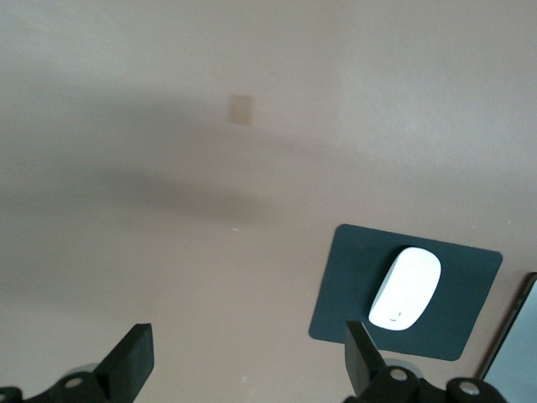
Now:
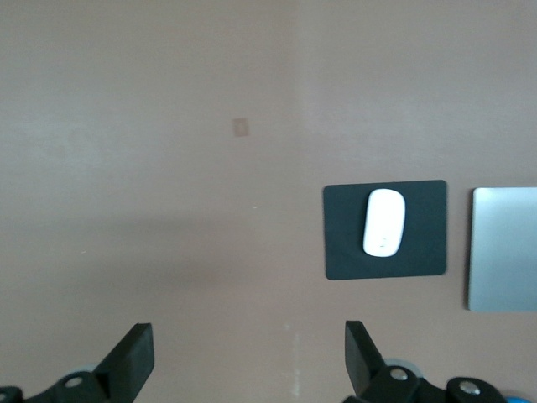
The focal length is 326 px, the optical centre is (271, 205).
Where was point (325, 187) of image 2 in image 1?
[341, 225]
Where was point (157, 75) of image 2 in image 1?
out of view
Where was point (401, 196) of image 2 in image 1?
[439, 263]
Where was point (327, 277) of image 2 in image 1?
[310, 334]
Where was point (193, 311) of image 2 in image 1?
hidden
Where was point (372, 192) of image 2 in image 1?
[404, 250]
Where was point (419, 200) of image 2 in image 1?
[460, 272]
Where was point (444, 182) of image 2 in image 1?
[499, 256]
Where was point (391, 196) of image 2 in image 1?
[426, 260]
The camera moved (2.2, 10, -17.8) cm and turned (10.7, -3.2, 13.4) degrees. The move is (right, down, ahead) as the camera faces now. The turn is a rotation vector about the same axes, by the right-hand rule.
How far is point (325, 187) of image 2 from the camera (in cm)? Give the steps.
Same point in image 1: (341, 225)
Lens distortion: small
Without the rotation = (341, 225) rotated by (-10.7, 3.2, -13.4) degrees = (372, 268)
Disparity in y = 268 − 187 = 81 px
Pixels from centre = 268 − 205 = 63 px
Depth = (focal length × move down − pixels from centre × move ahead) / disparity = (326 × 10 − 63 × (-17.8)) / 81 = (3260 − (-1121.4)) / 81 = 4381.4 / 81 = 54.1 cm
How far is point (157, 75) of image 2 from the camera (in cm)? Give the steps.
Same point in image 1: out of view, so can't triangulate
Depth ≈ 52.7 cm
